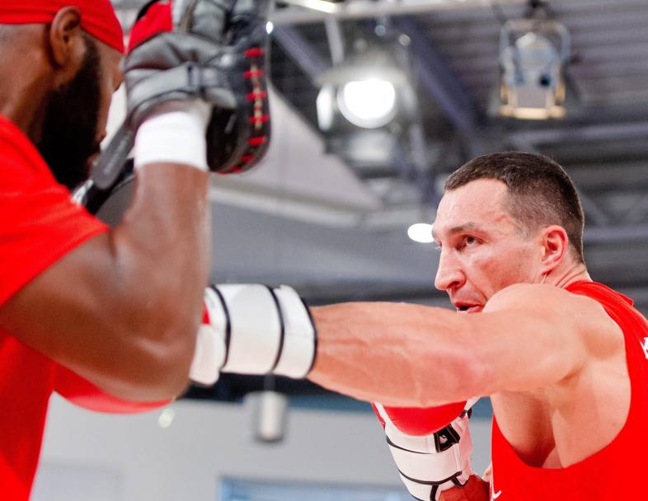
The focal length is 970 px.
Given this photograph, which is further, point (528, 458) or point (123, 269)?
point (528, 458)

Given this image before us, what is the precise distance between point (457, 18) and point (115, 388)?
6.55 metres

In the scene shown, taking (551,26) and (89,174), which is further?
(551,26)

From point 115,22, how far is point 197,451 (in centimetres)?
928

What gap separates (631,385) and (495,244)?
1.46 feet

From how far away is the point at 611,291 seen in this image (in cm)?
211

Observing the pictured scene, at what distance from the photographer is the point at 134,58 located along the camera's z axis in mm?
1449

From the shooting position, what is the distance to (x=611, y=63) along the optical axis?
789cm

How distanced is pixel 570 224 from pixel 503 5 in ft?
17.5

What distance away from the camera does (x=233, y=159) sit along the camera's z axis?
1.50 metres

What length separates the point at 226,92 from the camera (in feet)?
4.69

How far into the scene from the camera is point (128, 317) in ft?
4.17

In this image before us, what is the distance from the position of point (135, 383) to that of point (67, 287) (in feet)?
0.53

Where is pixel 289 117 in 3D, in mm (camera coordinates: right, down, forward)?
(-318, -1238, 9008)

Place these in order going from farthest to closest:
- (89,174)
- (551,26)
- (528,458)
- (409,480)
(551,26) → (409,480) → (528,458) → (89,174)

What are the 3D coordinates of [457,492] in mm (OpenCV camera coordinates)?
(329, 598, 2396)

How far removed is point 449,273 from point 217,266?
29.5 feet

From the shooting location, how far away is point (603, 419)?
73.5 inches

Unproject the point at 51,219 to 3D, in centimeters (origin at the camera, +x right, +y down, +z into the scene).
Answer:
(-37, -4, 130)

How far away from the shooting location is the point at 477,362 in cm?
162

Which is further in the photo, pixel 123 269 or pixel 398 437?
pixel 398 437

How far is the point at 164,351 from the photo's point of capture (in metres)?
1.30

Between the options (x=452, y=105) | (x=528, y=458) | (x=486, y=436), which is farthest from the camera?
(x=486, y=436)
